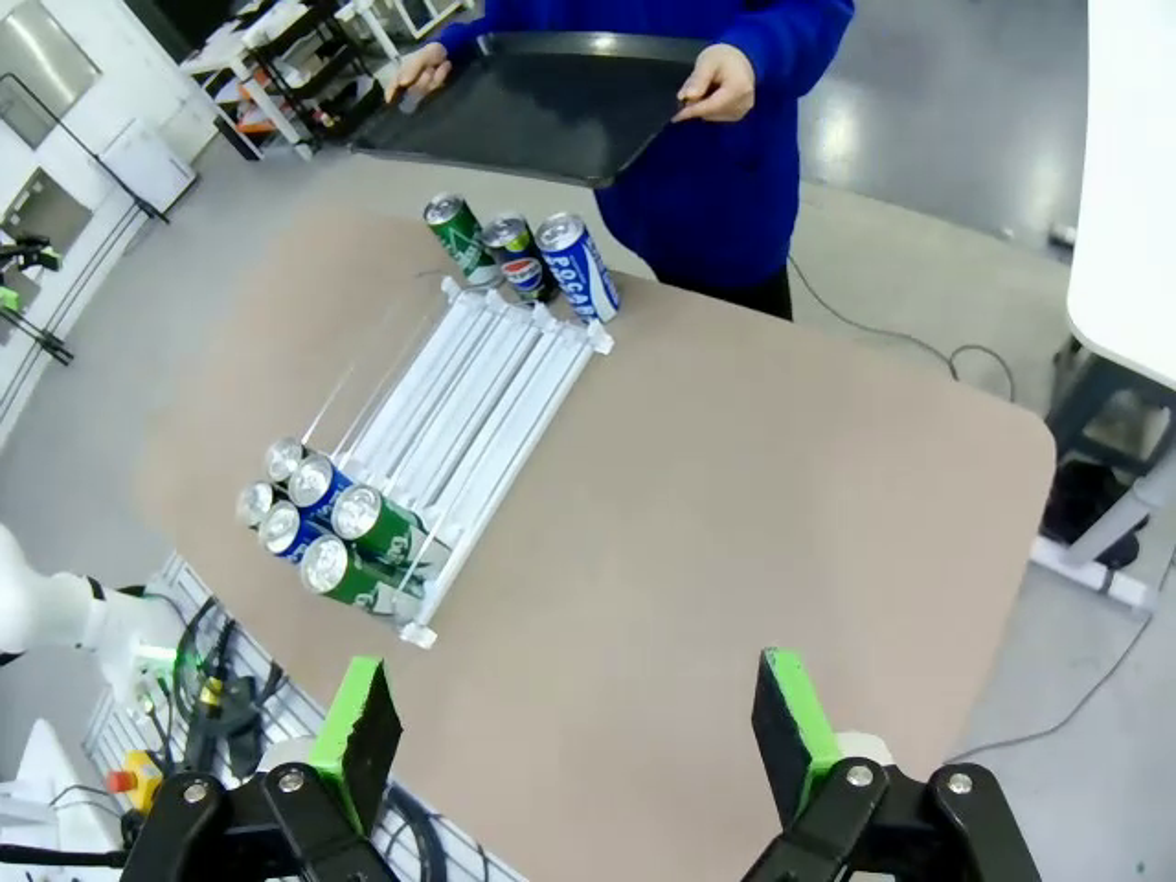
Side to side, the width of the blue can @ <565, 243> is about 1.9 inches.
The estimated distance from the green can @ <386, 531> to the blue can @ <565, 243> is 12.6 inches.
